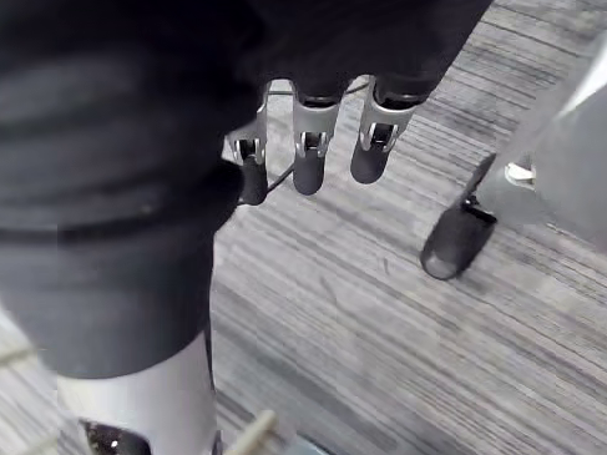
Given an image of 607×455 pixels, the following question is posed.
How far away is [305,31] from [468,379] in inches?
25.00

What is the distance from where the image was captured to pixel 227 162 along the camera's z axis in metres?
0.068

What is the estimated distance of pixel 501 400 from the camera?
1.905 feet

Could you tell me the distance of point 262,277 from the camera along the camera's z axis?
684 millimetres

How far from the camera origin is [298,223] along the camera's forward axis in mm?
656

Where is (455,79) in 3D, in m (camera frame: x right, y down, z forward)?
(0.222, -0.219, 0.569)

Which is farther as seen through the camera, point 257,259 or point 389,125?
point 257,259

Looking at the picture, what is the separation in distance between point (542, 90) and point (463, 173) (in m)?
0.148

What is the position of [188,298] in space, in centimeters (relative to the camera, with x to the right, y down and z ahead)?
(-2.0, 1.2, 6.5)

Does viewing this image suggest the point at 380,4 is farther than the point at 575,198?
No

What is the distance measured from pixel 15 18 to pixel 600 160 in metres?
0.201

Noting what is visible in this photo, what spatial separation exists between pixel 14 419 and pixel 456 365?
1.059 metres

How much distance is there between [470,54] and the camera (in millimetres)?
560

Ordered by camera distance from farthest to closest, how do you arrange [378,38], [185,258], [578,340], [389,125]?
1. [578,340]
2. [389,125]
3. [378,38]
4. [185,258]

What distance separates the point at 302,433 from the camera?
0.683 metres

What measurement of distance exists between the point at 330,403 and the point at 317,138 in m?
0.604

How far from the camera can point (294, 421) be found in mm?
686

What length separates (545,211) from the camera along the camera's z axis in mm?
311

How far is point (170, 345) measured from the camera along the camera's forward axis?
0.212 feet

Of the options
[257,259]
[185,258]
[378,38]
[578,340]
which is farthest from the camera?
[257,259]

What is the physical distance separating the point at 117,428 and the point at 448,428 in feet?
2.165

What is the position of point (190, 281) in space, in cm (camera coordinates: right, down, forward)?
(-1.9, 0.9, 6.4)

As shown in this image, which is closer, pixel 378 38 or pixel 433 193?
pixel 378 38
